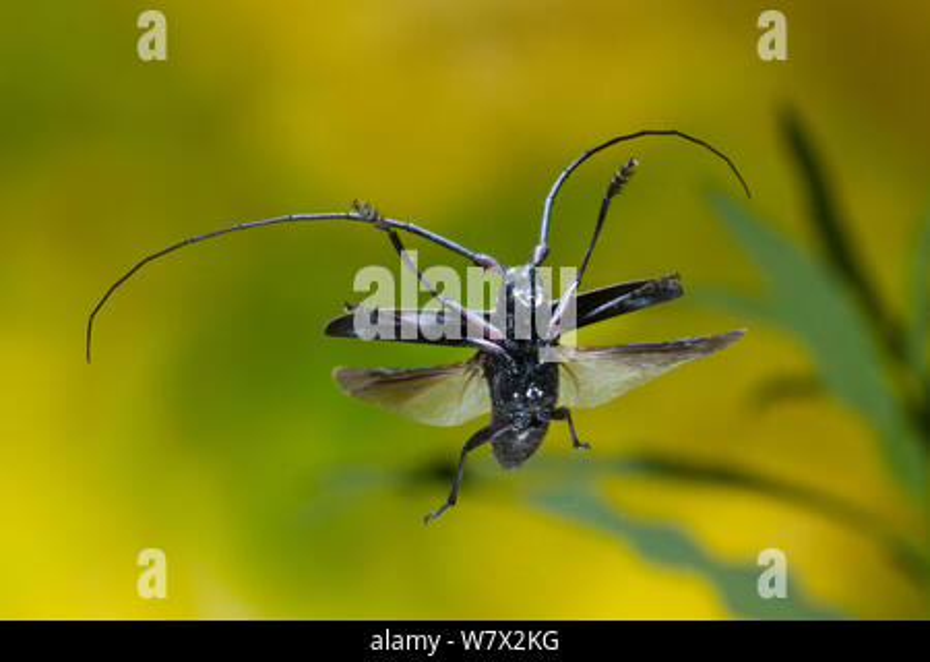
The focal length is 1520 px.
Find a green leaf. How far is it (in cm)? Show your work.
Position in the image: (683, 555)
Edges: (538, 493), (844, 617)
Span in pixels = √((844 − 538)² + (617 − 493)²) = 330 px
Real span ≈ 4.8 cm
Distance = focal length × real span / span in pixels = 1520 × 4.8 / 330 = 22.1 cm
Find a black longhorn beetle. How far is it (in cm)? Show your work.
Position in the image: (497, 342)
Edges: (87, 348), (738, 336)
Span in pixels = √((738 − 87)² + (348 − 336)²) = 651 px
Real span ≈ 4.7 cm
Distance = focal length × real span / span in pixels = 1520 × 4.7 / 651 = 11.0 cm
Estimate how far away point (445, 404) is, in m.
0.121
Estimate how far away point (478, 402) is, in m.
0.122
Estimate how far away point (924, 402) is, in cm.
22.5
